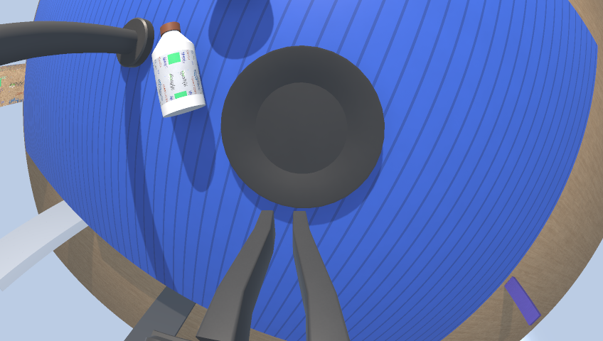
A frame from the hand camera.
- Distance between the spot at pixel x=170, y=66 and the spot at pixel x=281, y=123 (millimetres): 165
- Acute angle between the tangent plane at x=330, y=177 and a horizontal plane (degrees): 19
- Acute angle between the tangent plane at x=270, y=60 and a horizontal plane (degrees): 17
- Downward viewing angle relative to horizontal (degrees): 70
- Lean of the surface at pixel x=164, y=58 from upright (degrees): 77
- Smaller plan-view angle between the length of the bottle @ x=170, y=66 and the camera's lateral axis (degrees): 78
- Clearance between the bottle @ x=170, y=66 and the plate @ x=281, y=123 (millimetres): 27
